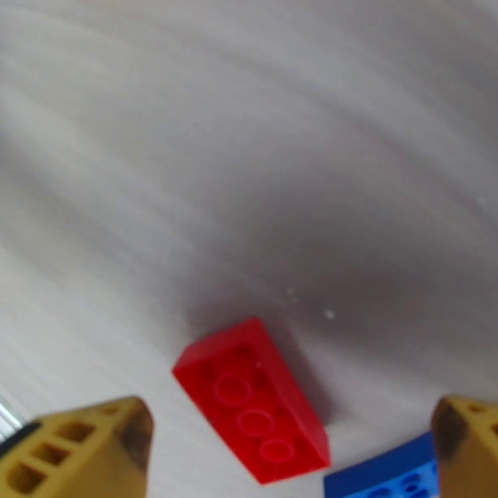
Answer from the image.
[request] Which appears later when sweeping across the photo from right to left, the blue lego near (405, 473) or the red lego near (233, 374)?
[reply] the red lego
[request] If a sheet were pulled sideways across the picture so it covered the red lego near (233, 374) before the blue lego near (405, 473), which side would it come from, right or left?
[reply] left
